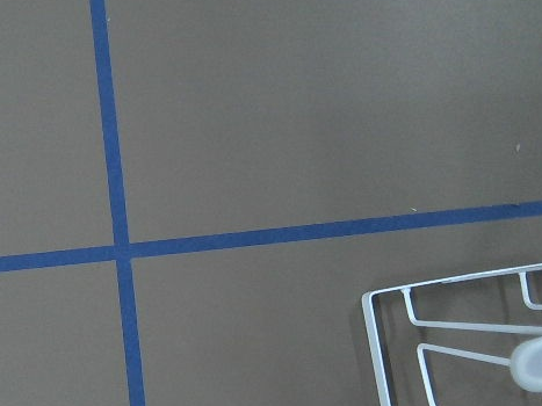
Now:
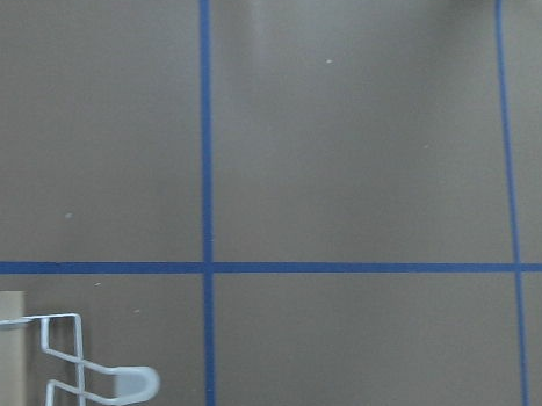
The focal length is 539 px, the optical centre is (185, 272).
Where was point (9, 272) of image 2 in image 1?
[465, 220]
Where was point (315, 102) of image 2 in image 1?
out of view
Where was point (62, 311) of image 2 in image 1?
[529, 260]
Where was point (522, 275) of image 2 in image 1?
out of view
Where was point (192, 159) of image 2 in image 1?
out of view
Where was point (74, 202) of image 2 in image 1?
[521, 130]
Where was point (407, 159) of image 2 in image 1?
out of view
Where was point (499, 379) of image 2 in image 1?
out of view
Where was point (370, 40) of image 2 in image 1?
out of view
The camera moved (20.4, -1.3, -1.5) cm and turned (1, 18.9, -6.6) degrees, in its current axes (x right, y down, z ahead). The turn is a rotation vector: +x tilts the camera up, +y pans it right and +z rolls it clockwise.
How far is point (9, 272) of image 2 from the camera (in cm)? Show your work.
Same point in image 1: (465, 220)
Lens distortion: small
Without the rotation = (465, 220) rotated by (-1, -18.9, 6.6) degrees = (269, 254)
Disparity in x = 269 - 9 = 260 px
Pixels from centre = 269 - 185 = 84 px
Depth = (focal length * move right - pixels from centre * move ahead) / disparity = (539 * 20.4 - 84 * (-1.5)) / 260 = (10995.6 - (-126)) / 260 = 11121.6 / 260 = 42.8 cm
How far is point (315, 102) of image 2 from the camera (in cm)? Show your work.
Same point in image 1: out of view, so can't triangulate
Estimated depth ≈ 55.6 cm
